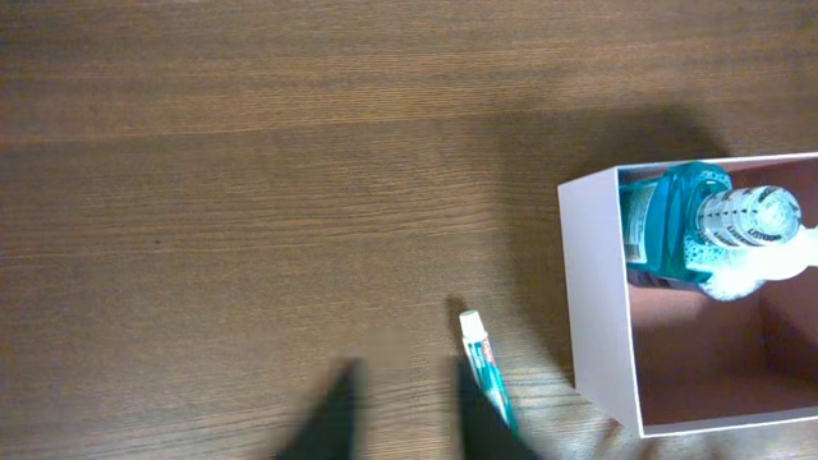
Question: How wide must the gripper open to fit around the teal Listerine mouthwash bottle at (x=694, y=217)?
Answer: approximately 2.5 inches

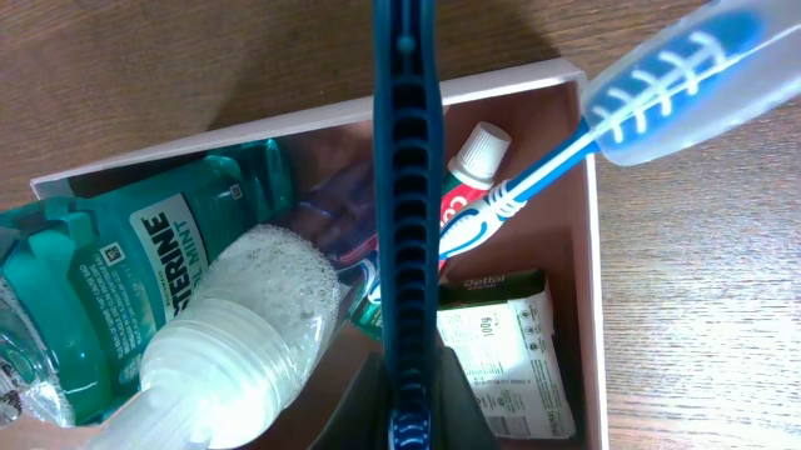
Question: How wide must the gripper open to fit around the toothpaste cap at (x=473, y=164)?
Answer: approximately 0.7 inches

